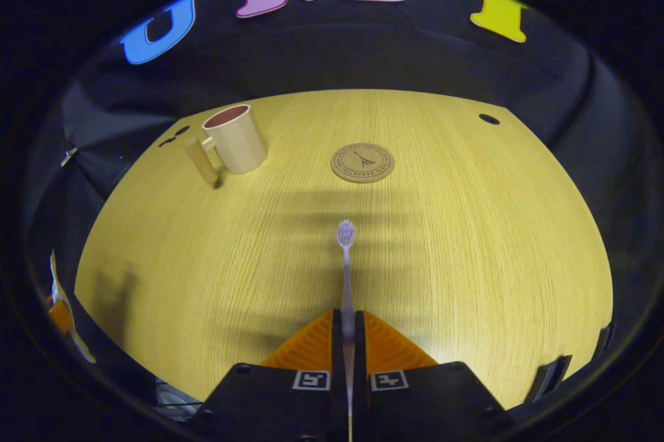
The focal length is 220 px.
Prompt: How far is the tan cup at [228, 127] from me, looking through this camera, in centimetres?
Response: 24 centimetres

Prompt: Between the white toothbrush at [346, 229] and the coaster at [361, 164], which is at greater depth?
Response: The coaster

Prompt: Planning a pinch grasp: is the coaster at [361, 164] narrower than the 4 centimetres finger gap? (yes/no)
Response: No

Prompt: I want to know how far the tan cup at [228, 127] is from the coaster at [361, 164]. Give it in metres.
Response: 0.19 metres

